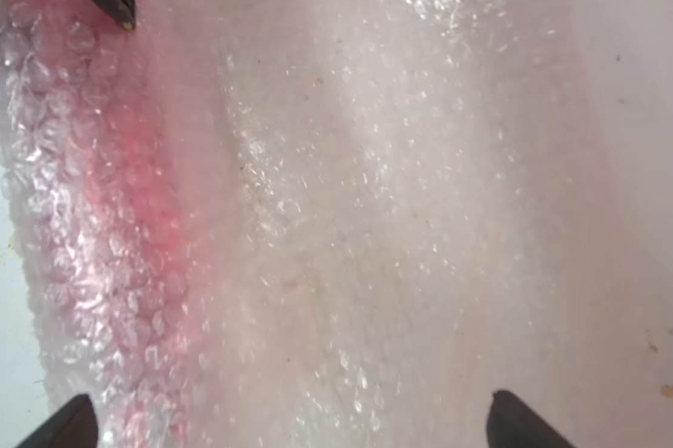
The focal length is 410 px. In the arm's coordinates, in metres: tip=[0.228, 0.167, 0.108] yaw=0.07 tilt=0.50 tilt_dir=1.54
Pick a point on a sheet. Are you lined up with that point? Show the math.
Sheet: pixel (362, 149)
Spot straight below the gripper: (290, 305)
Offset right in the image ≈ 0.034 m
Offset up in the image ≈ 0.070 m
Image right, in the arm's axes = (cos(yaw), sin(yaw)) = (cos(0.07), sin(0.07)) = (0.998, 0.070)
Image up, in the arm's axes = (-sin(yaw), cos(yaw)) = (-0.070, 0.998)
Move = offset right × image right + offset up × image up = 0.034 × (0.998, 0.070) + 0.070 × (-0.070, 0.998) = (0.029, 0.072) m
Target = tip + move = (0.228, 0.167) + (0.029, 0.072) = (0.257, 0.239) m
Distance to move = √(0.029² + 0.072²) = 0.078 m
Lined up (within 0.02 m)? 0.078 ≥ 0.02, so no
